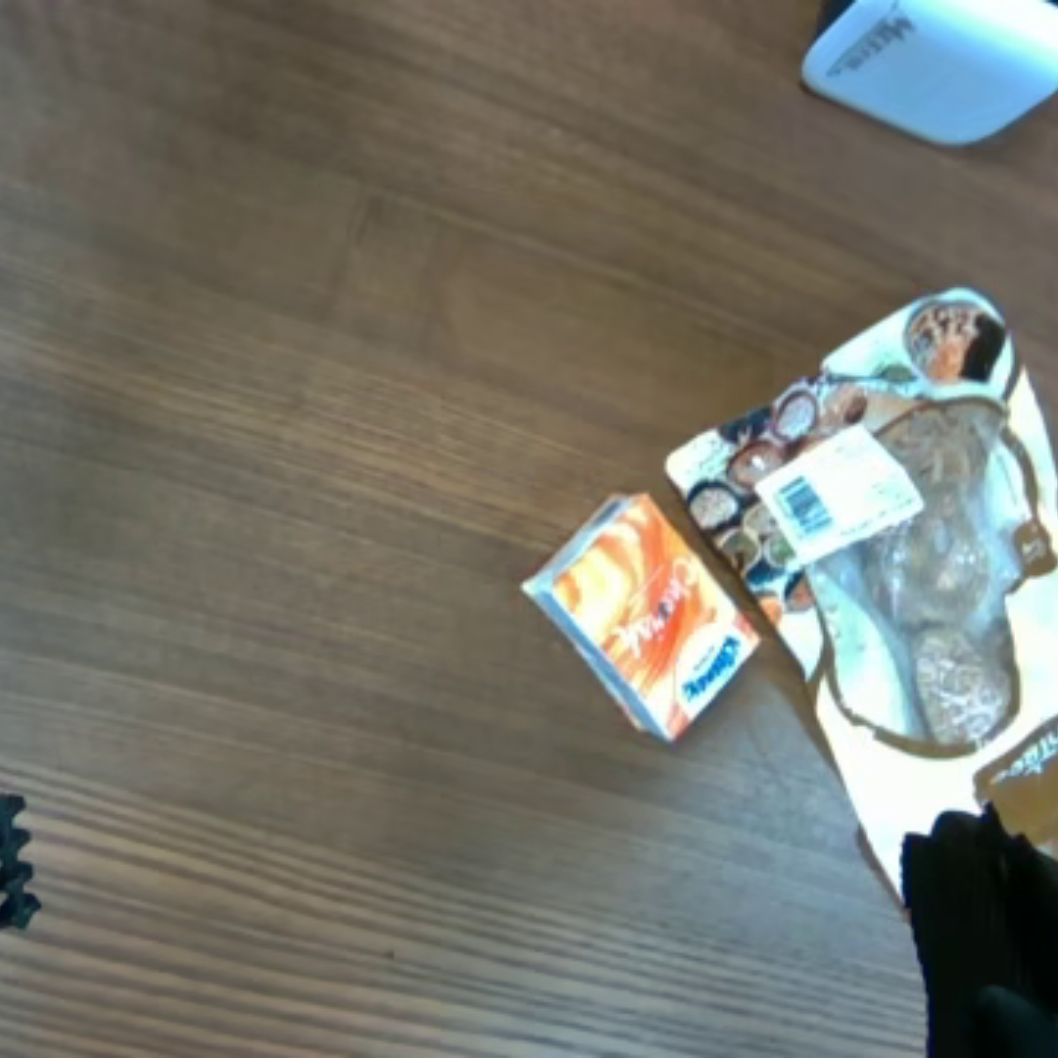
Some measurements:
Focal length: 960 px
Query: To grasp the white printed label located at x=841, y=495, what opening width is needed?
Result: ~2.0 inches
